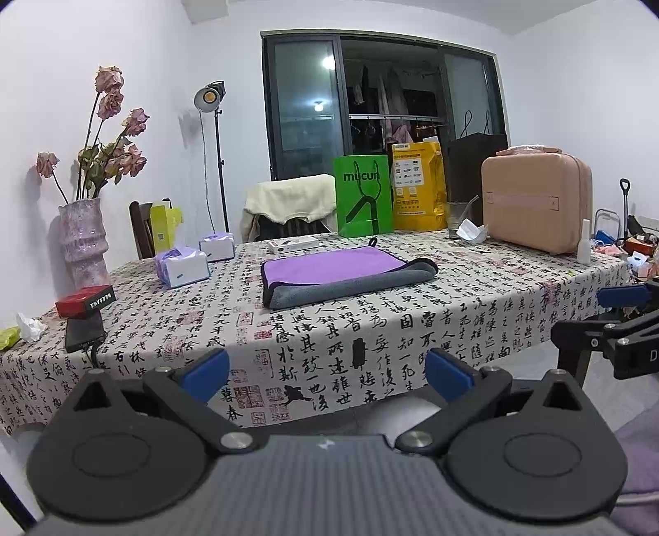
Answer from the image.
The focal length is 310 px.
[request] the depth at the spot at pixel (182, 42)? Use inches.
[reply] 61.0 inches
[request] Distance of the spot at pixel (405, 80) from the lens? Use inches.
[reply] 132.3 inches
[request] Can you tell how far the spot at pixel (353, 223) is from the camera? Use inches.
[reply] 38.8 inches
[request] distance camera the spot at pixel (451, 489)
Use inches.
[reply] 1.7 inches
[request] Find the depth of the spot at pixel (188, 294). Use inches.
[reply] 21.3 inches
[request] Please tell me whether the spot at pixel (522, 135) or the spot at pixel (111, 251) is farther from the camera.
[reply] the spot at pixel (522, 135)
